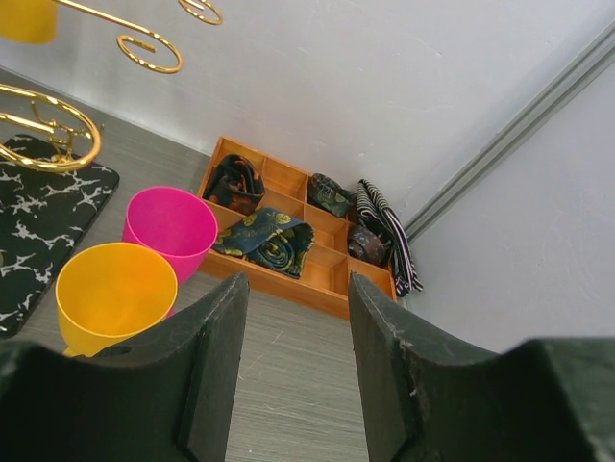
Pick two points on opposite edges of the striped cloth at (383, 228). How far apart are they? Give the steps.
True span ~ 23.3 cm
Opposite edges: (359, 181), (414, 290)
Apparent span = sqrt((414 - 359)**2 + (290 - 181)**2) = 122 px
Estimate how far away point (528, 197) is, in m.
0.593
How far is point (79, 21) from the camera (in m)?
0.559
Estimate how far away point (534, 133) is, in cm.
62.2
